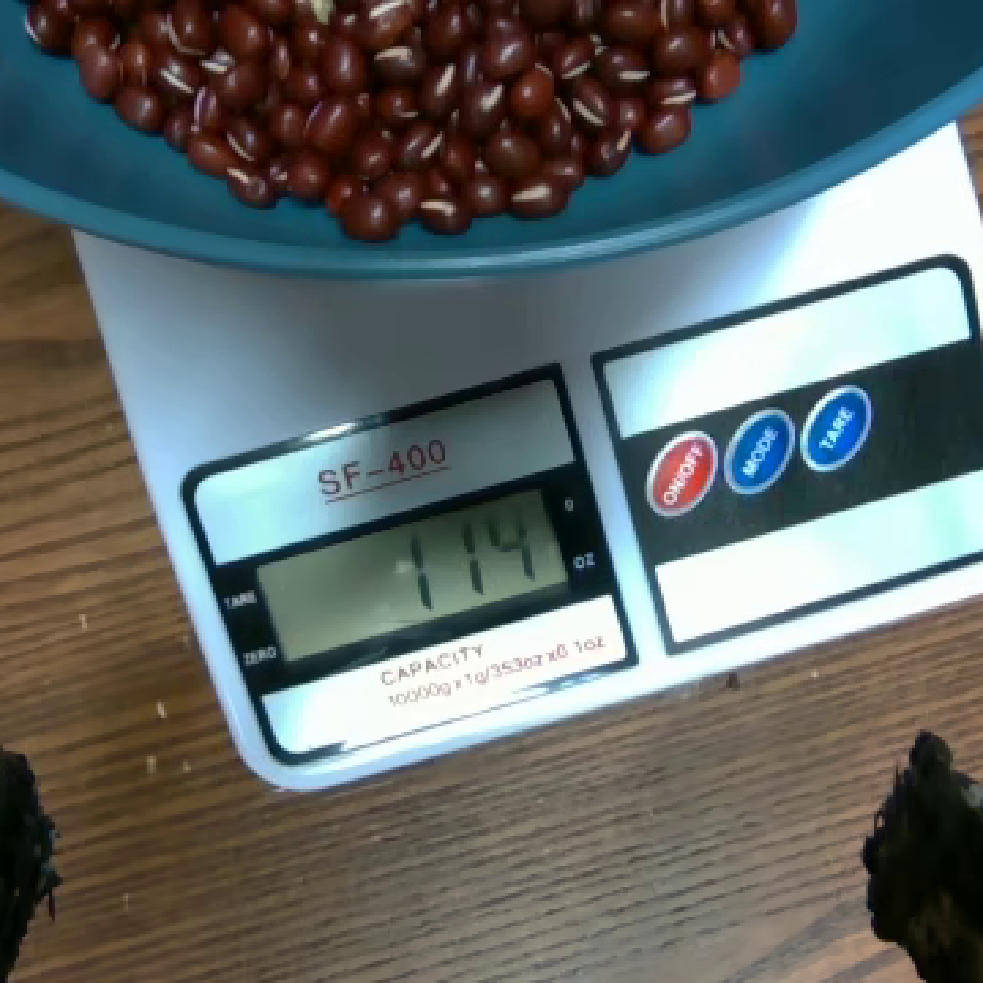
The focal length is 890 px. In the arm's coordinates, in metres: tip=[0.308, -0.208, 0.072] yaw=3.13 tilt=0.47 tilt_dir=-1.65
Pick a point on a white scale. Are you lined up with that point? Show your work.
White scale: at (542, 492)
Going straight down, the gripper lands at: (464, 686)
Gap right in the image: about 0.014 m
Gap up in the image: about 0.034 m
Image right, in the arm's axes = (cos(yaw), sin(yaw)) = (cos(3.13), sin(3.13)) = (-1.000, 0.012)
Image up, in the arm's axes = (-sin(yaw), cos(yaw)) = (-0.012, -1.000)
Move = gap right * image right + gap up * image up = 0.014 * (-1.000, 0.012) + 0.034 * (-0.012, -1.000) = (-0.014, -0.034) m
Target = tip + move = (0.308, -0.208) + (-0.014, -0.034) = (0.294, -0.242) m
Length of the move = sqrt((-0.014)^2 + (-0.034)^2) = 0.037 m
Lined up (within 0.02 m)? 0.037 >= 0.02, so no
